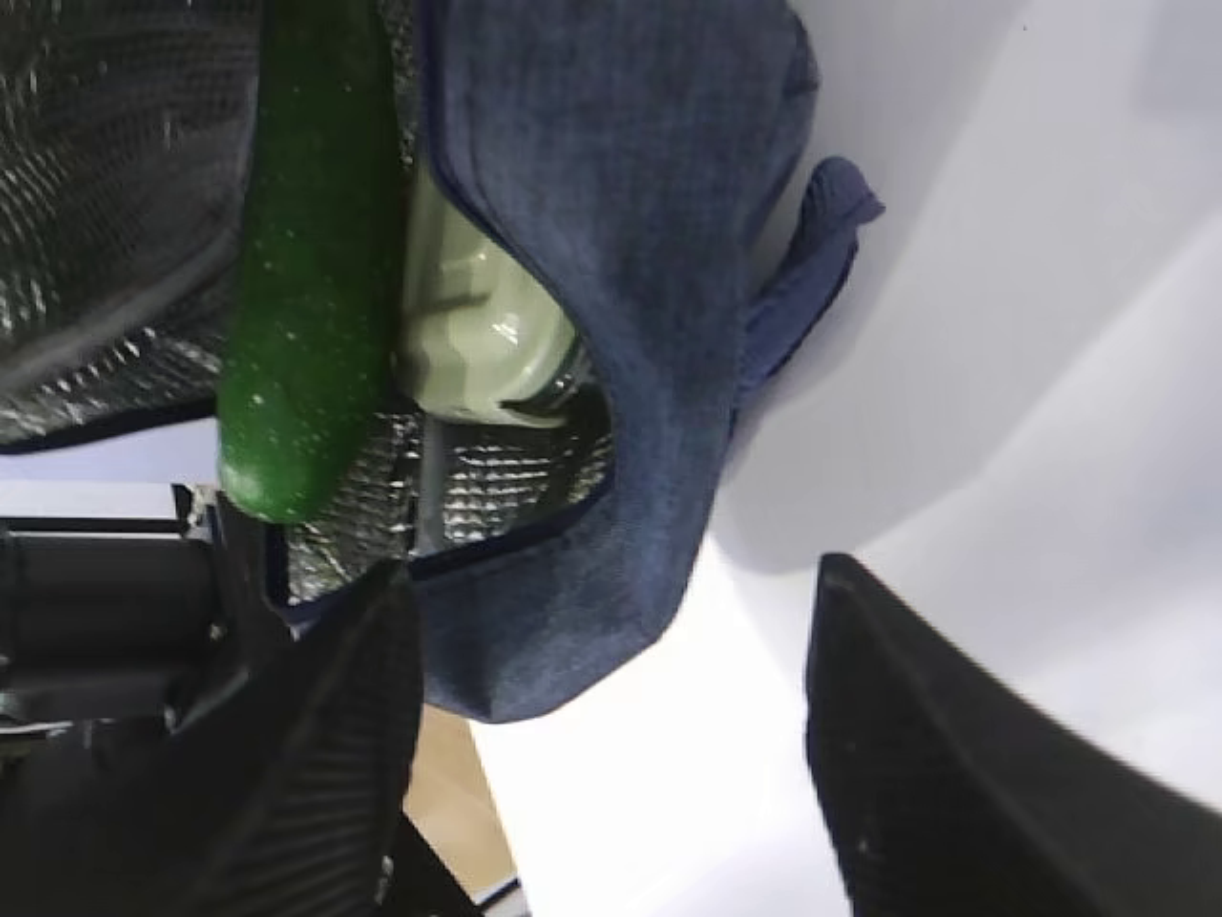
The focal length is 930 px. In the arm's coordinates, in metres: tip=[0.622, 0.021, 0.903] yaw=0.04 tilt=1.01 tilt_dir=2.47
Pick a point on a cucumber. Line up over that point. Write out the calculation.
Cucumber: at (302, 386)
Going straight down, the gripper lands at: (1045, 597)
Error right in the image ≈ -0.135 m
Error up in the image ≈ 0.054 m
Image right, in the arm's axes = (cos(yaw), sin(yaw)) = (cos(0.04), sin(0.04)) = (0.999, 0.040)
Image up, in the arm's axes = (-sin(yaw), cos(yaw)) = (-0.040, 0.999)
Move = error right * image right + error up * image up = -0.135 * (0.999, 0.040) + 0.054 * (-0.040, 0.999) = (-0.137, 0.049) m
Goal = tip + move = (0.622, 0.021) + (-0.137, 0.049) = (0.485, 0.070) m
Distance to move = sqrt((-0.137)^2 + 0.049^2) = 0.145 m
Lined up before the move (within 0.02 m)? 0.145 >= 0.02, so no
